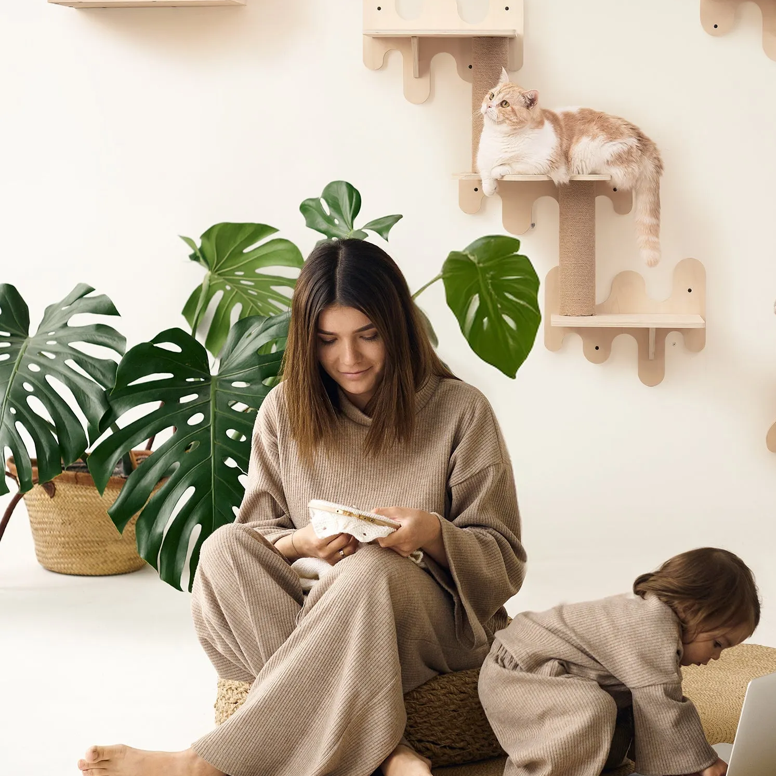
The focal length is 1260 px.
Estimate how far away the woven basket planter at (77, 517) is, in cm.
318.9
